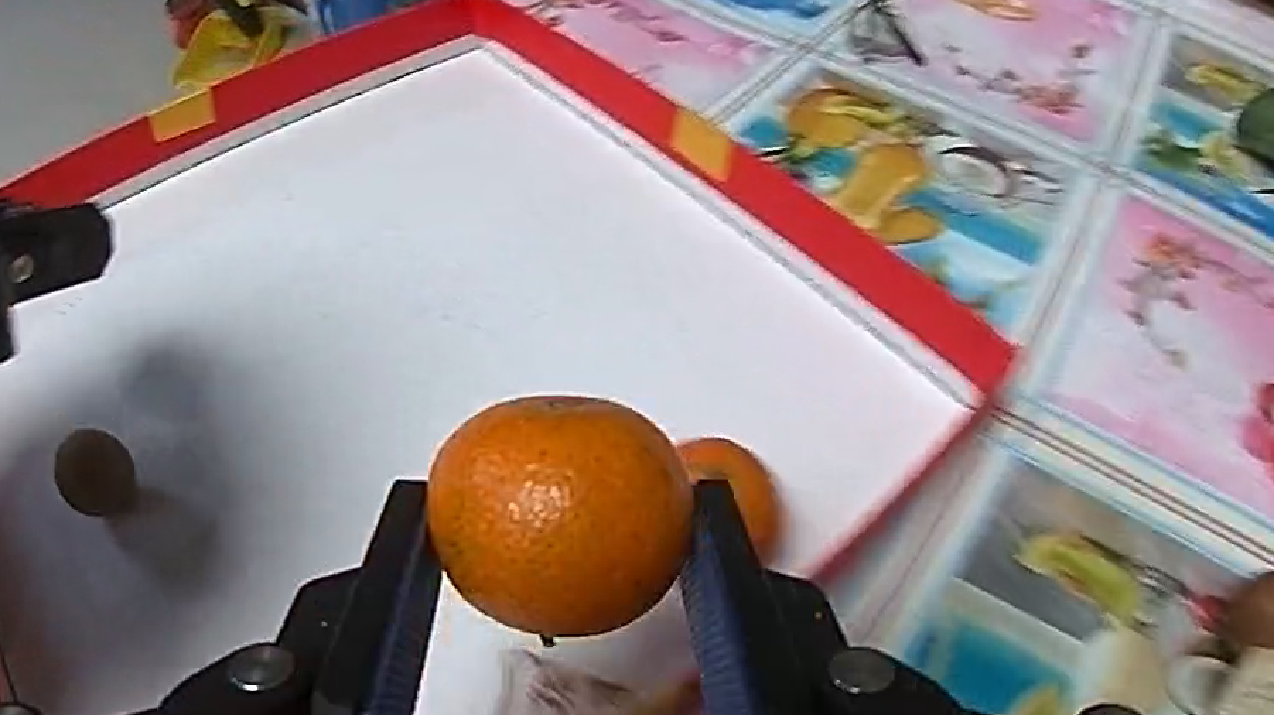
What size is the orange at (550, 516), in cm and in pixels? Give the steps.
Actual span ≈ 3.2 cm
Edges: (429, 516), (690, 516)
Apparent span = 690 − 429 = 261 px
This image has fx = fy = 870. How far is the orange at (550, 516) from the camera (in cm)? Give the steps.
Distance from the camera = focal length × actual span ÷ apparent span = 870 × 3.2 ÷ 261 = 10.7 cm
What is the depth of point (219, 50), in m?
1.915
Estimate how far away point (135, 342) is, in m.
0.242
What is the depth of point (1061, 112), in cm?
32.4
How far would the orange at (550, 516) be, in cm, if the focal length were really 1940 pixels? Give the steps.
Distance from the camera = focal length × actual span ÷ apparent span = 1940 × 3.2 ÷ 261 = 23.8 cm
